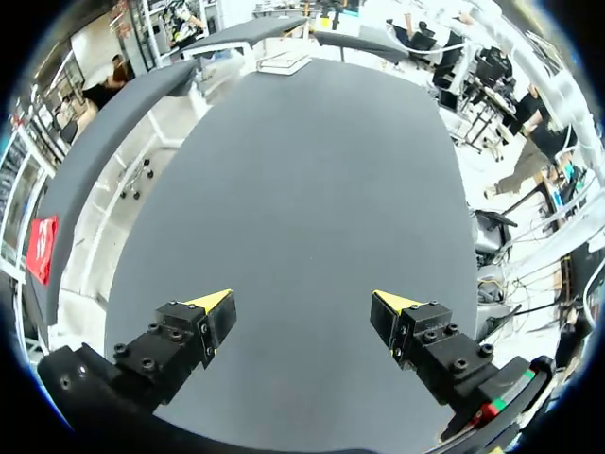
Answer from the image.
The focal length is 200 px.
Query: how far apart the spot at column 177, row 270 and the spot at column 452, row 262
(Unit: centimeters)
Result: It's about 48.3 centimetres.
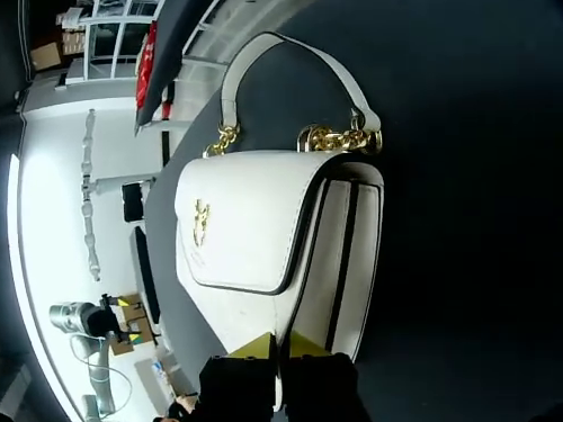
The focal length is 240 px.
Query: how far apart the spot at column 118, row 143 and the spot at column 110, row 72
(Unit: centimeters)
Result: It's about 117.9 centimetres.
